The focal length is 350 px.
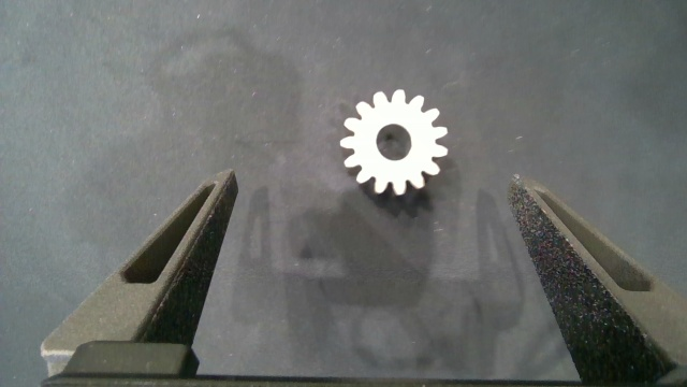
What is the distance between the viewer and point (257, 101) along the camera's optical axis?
6.51 inches

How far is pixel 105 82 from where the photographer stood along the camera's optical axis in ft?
0.543

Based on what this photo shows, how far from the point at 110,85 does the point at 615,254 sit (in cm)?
20.8

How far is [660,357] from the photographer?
64 millimetres

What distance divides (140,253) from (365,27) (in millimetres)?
139

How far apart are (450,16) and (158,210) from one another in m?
0.167

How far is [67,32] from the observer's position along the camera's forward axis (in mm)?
166

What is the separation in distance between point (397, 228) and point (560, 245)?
0.257 ft

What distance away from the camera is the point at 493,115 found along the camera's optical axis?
0.166 m

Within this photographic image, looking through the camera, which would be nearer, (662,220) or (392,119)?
(392,119)

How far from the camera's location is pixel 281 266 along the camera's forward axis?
0.163 m

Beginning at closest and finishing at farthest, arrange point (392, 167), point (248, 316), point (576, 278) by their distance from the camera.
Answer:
point (576, 278), point (392, 167), point (248, 316)

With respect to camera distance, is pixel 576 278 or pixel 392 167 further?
pixel 392 167

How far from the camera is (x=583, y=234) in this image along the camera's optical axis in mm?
94

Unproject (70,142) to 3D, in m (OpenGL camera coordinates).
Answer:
(-0.130, 0.024, -0.165)

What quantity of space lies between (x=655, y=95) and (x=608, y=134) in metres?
0.030

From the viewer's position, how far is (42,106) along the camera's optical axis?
0.542ft

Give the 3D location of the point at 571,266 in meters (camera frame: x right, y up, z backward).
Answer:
(0.058, -0.019, -0.088)

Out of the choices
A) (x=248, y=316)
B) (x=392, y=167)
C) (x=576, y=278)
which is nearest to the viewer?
(x=576, y=278)

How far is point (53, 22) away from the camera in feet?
0.546

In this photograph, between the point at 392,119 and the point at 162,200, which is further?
the point at 162,200

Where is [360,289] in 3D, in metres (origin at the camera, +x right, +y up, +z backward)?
(0.008, -0.045, -0.163)

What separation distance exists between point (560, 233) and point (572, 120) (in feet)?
0.331
